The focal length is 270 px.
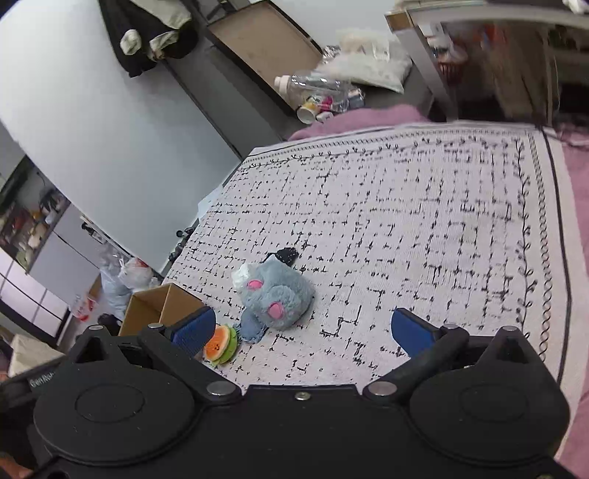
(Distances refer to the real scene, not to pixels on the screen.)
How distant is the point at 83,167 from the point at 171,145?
1.790ft

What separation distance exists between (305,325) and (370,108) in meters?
0.58

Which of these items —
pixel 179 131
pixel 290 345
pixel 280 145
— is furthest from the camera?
pixel 179 131

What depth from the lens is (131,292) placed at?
1.39 meters

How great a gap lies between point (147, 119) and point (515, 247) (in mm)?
1653

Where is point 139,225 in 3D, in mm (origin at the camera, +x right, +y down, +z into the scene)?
(-909, -95, 1339)

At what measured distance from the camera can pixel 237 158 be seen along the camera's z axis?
175.3 centimetres

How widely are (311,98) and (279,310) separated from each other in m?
0.69

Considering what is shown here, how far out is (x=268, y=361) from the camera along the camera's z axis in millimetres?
328

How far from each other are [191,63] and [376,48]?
99.5 centimetres

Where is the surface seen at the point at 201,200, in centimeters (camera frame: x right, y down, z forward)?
(-60.5, -25.0, 154.8)

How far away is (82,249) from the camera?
6.232ft

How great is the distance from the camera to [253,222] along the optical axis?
542 mm

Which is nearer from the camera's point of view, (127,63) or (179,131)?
(127,63)

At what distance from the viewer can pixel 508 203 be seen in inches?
10.98

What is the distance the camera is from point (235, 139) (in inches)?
62.99

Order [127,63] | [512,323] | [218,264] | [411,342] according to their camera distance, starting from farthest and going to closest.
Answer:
1. [127,63]
2. [218,264]
3. [512,323]
4. [411,342]

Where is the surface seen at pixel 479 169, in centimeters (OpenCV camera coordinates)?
(25.9, -10.7, 33.4)

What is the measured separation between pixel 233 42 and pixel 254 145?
93.0 cm

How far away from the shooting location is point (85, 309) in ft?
5.94

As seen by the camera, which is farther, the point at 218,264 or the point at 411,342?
the point at 218,264

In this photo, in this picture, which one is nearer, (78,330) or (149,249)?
(149,249)

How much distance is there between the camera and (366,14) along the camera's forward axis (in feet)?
2.15
